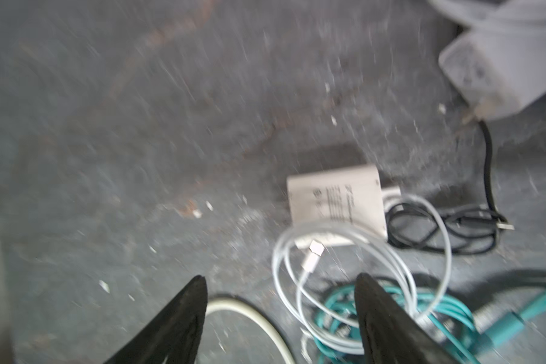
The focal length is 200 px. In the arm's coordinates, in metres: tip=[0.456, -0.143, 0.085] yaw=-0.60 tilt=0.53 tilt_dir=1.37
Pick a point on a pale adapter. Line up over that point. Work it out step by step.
Pale adapter: at (507, 71)
Where the gripper would land: (294, 251)
Error right in the picture ≈ 0.114 m
Error up in the picture ≈ 0.100 m
Picture right, in the arm's axes = (cos(yaw), sin(yaw)) = (cos(-0.60), sin(-0.60)) = (0.825, -0.565)
Picture up, in the arm's axes = (-sin(yaw), cos(yaw)) = (0.565, 0.825)
Move = error right × picture right + error up × picture up = 0.114 × (0.825, -0.565) + 0.100 × (0.565, 0.825) = (0.151, 0.018) m
Target = tip + move = (0.456, -0.143) + (0.151, 0.018) = (0.607, -0.125) m
Length of the move = √(0.151² + 0.018²) = 0.152 m
Already lined up (within 0.02 m)? 0.152 ≥ 0.02, so no
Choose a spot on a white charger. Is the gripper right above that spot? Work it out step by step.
White charger: at (335, 201)
Where the gripper would land: (294, 251)
Error right in the picture ≈ 0.027 m
Error up in the picture ≈ 0.033 m
Picture right, in the arm's axes = (cos(yaw), sin(yaw)) = (cos(-0.60), sin(-0.60)) = (0.825, -0.565)
Picture up, in the arm's axes = (-sin(yaw), cos(yaw)) = (0.565, 0.825)
Move = error right × picture right + error up × picture up = 0.027 × (0.825, -0.565) + 0.033 × (0.565, 0.825) = (0.041, 0.012) m
Target = tip + move = (0.456, -0.143) + (0.041, 0.012) = (0.497, -0.131) m
Length of the move = √(0.041² + 0.012²) = 0.043 m
Lined up (within 0.02 m)? 0.043 ≥ 0.02, so no
